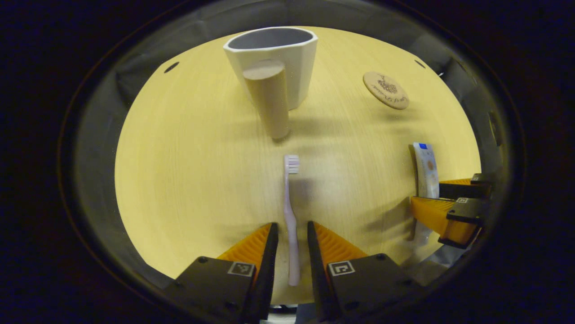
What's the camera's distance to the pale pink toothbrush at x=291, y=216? Approx. 14.5 centimeters
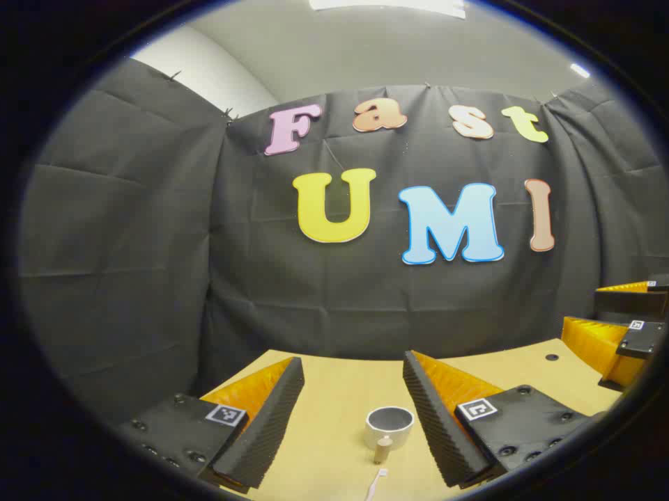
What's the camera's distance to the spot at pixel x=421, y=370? Approx. 10.4 centimeters
